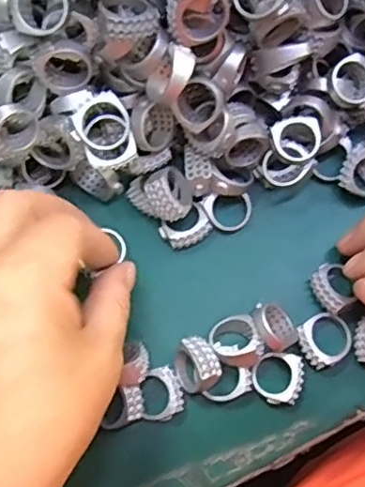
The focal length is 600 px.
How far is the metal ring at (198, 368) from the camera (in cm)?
26.4
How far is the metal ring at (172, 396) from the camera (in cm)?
26.8
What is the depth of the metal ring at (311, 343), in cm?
27.3
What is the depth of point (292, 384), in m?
0.266
